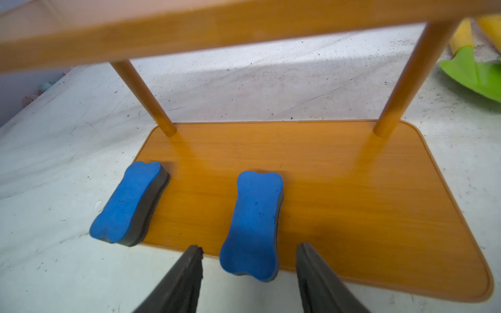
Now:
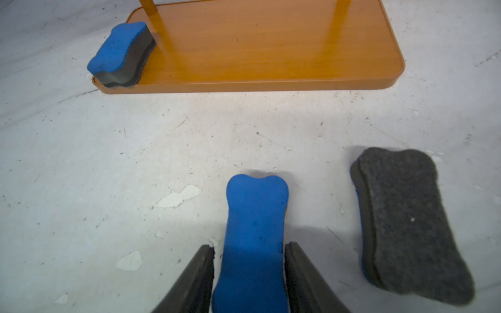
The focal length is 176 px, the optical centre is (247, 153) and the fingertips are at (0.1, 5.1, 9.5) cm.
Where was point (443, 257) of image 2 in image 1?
out of view
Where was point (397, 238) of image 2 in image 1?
out of view
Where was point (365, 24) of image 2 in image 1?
[416, 186]
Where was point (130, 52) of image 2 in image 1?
[140, 207]
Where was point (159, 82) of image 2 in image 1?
[167, 242]
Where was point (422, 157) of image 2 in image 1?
out of view
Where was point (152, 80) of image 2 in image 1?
[159, 238]
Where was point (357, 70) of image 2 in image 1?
[420, 271]
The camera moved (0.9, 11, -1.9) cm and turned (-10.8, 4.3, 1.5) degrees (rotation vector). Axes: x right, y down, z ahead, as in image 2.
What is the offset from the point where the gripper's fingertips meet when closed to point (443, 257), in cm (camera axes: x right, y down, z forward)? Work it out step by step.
Same point in image 1: out of view, so can't triangulate
Depth by eye: about 8.4 cm
Right of the camera: about 9.4 cm
Down from the camera: about 4.6 cm
From the fingertips = (right, down, depth) - fingertips = (9.4, 4.6, 8.4) - (0.1, 5.1, 9.5) = (9.3, -0.5, -1.1) cm
If I closed now, would that point be between the fingertips? no
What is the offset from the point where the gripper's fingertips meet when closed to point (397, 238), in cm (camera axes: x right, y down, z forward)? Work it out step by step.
Same point in image 1: out of view, so can't triangulate
Depth by eye: about 9.0 cm
Right of the camera: about 7.7 cm
Down from the camera: about 4.1 cm
From the fingertips = (right, down, depth) - fingertips = (7.7, 4.1, 9.0) - (0.1, 5.1, 9.5) = (7.6, -1.0, -0.5) cm
If I closed now, would that point be between the fingertips? no
